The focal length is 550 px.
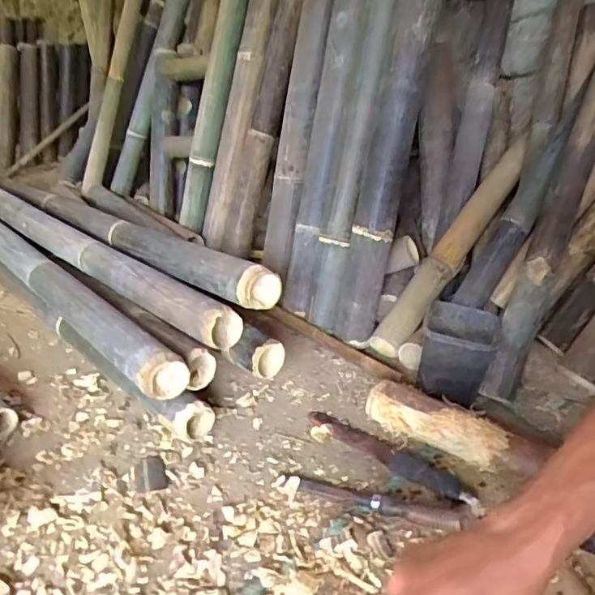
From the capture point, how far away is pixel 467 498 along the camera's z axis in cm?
67.8

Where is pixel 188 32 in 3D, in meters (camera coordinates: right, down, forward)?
(-0.318, -0.775, 1.610)

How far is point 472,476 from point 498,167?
626 millimetres

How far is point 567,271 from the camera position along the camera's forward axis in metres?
0.875

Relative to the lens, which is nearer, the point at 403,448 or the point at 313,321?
the point at 403,448

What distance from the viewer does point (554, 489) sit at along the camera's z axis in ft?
1.280

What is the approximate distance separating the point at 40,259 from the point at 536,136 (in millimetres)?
982

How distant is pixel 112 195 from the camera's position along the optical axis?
61.05 inches

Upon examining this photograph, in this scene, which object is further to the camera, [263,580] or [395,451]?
[395,451]

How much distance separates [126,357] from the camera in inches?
29.93

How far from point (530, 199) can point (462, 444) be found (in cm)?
45.3

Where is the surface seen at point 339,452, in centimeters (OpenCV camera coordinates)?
(5.9, 21.9, 77.6)

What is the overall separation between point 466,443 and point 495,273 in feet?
1.113

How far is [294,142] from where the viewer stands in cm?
107.0

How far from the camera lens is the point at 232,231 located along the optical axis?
4.048 feet

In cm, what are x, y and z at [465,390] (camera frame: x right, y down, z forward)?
(25.5, 14.1, 83.5)

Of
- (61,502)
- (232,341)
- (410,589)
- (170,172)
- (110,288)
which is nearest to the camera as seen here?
(410,589)

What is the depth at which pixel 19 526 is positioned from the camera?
2.265 ft

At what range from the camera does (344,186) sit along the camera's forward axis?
967mm

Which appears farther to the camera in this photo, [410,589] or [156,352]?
[156,352]

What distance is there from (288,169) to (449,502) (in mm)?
668

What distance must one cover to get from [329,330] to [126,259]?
38.3 cm

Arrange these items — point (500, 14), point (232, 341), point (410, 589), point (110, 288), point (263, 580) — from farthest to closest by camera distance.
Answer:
1. point (500, 14)
2. point (110, 288)
3. point (232, 341)
4. point (263, 580)
5. point (410, 589)
